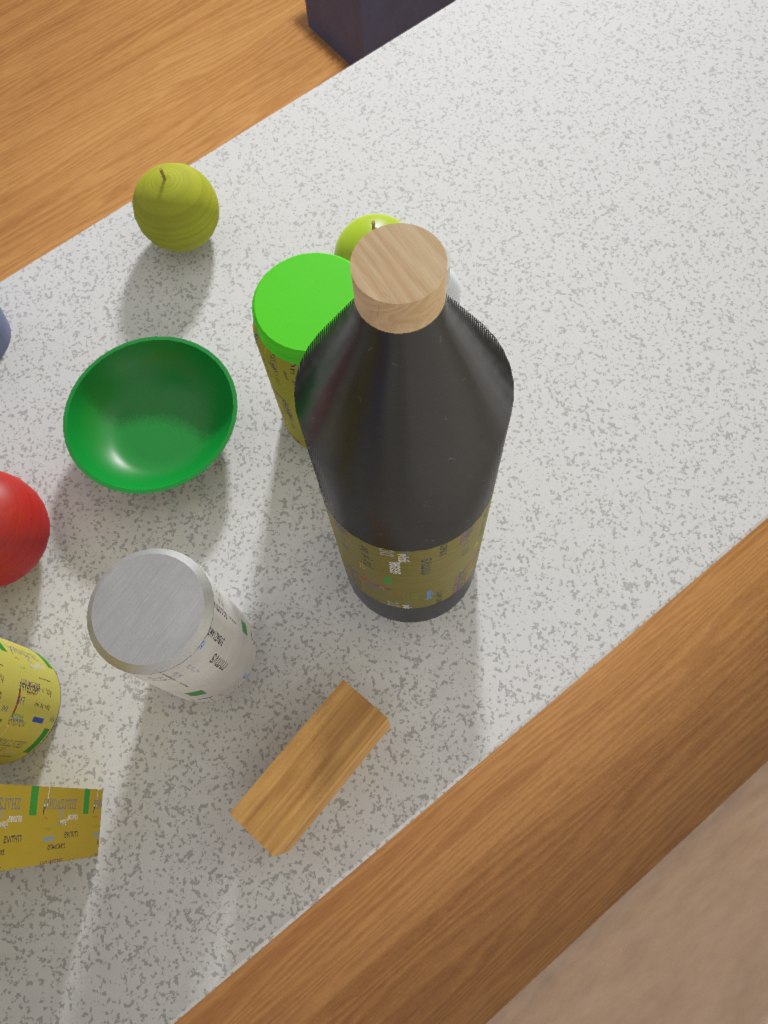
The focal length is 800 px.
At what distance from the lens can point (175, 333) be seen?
60.6 centimetres

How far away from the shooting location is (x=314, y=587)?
0.532 metres

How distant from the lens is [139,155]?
1.635 m

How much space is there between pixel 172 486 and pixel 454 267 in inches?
10.79

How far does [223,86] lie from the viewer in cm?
169.1

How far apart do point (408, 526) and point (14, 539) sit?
0.932 feet

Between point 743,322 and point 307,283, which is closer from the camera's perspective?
point 307,283

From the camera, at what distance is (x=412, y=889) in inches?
44.91

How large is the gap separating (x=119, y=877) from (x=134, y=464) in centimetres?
26.8

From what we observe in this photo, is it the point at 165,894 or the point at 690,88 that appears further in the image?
the point at 690,88

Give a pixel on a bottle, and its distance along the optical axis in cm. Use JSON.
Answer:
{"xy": [405, 426], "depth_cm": 28.3}

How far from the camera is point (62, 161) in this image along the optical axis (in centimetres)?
163.8

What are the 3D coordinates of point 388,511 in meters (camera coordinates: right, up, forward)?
(0.002, 0.000, 0.327)

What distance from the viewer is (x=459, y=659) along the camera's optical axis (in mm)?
512

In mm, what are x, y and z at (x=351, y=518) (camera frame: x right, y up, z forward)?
(-14, -3, 355)

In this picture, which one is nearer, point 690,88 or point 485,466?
point 485,466

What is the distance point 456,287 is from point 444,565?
206 mm

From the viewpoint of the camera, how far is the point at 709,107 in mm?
660

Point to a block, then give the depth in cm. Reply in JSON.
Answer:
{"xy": [311, 769], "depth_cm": 44.2}
